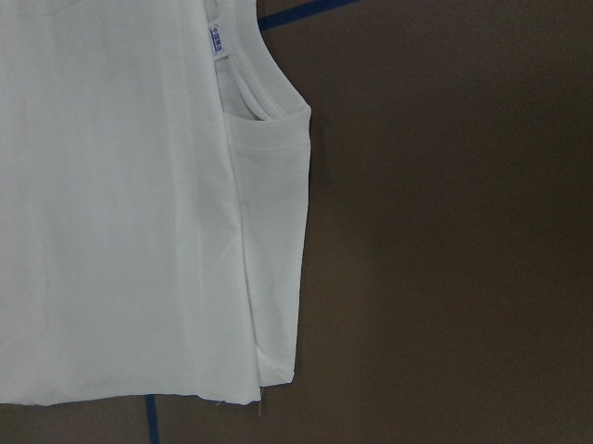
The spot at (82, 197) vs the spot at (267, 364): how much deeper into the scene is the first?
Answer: ~0.052 m
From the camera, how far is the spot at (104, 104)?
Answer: ~0.370 m
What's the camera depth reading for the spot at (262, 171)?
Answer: ~0.327 m
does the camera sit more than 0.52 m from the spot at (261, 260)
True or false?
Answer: false
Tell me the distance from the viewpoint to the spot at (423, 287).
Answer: ~0.295 m
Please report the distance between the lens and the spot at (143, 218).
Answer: ~0.362 m
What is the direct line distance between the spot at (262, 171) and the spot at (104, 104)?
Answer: ~0.160 m
